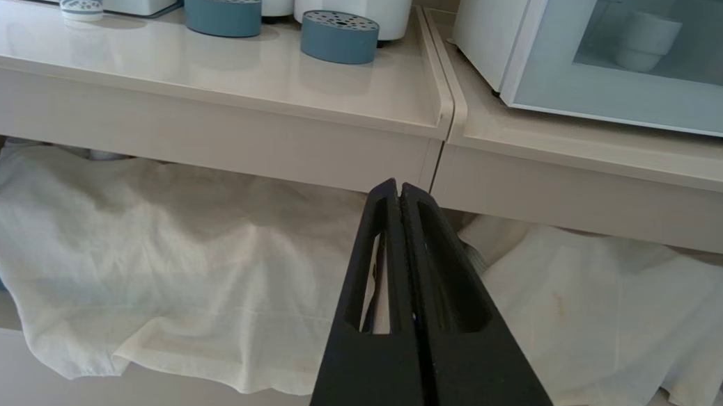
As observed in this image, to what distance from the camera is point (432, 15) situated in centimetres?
104.2

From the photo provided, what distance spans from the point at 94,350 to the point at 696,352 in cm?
107.0

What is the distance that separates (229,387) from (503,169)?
619 millimetres

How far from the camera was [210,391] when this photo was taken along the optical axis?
834 mm

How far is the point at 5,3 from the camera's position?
26.87 inches

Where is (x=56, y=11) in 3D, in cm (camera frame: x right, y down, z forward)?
(-45.5, -28.7, 68.6)

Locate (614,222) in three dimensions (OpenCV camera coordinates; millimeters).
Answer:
(327, 25, 586)

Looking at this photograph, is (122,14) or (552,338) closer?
(122,14)

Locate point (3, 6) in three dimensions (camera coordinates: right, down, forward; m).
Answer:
(-0.519, -0.285, 0.666)

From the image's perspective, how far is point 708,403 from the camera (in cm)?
81.9

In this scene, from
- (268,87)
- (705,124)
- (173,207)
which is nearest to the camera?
(268,87)

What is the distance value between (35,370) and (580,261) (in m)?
0.997

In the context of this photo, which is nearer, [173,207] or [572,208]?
[572,208]

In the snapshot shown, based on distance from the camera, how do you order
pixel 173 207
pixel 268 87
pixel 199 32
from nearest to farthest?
pixel 268 87, pixel 199 32, pixel 173 207

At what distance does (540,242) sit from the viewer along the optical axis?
0.740 meters

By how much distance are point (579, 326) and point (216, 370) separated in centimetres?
64.1

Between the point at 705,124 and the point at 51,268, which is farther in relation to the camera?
the point at 51,268

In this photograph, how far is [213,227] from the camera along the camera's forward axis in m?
0.780

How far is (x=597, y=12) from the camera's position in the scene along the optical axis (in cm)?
54.5

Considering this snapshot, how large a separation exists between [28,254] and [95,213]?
0.449 ft

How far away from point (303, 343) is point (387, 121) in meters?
0.468

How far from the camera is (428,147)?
1.788 ft

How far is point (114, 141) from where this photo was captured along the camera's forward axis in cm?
56.6
